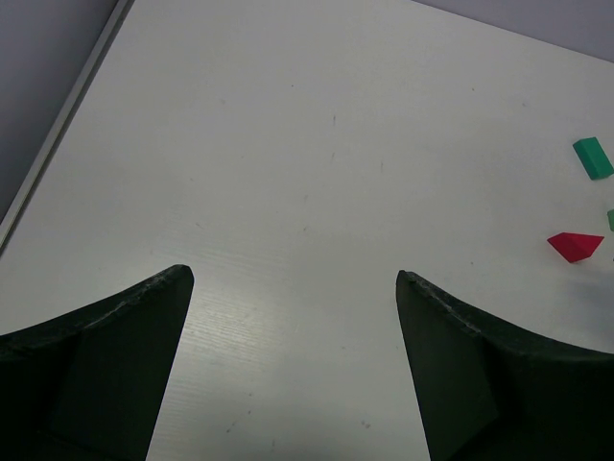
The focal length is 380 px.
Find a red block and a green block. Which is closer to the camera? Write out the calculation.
Red block: at (577, 247), depth ≈ 45.6 cm
Green block: at (596, 162), depth ≈ 52.4 cm
Depths: 45.6 < 52.4
Closer to the camera: red block
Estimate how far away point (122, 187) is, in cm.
41.0
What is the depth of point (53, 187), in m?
0.398
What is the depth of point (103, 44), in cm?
47.8
